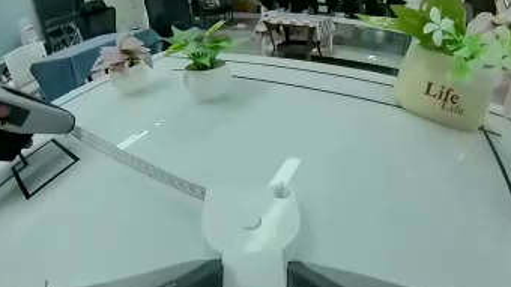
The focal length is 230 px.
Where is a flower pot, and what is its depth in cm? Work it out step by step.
Position in the image: (206, 84)
Endpoints: (186, 86), (232, 79)
Span in the image = √((232 - 186)² + (86 - 79)²) = 47 px
True span ≈ 5.8 cm
Depth = focal length × true span / span in the image = 230 × 5.8 / 47 = 28.4 cm
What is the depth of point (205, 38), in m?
0.26
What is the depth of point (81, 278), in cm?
10.9
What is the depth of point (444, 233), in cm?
12.4
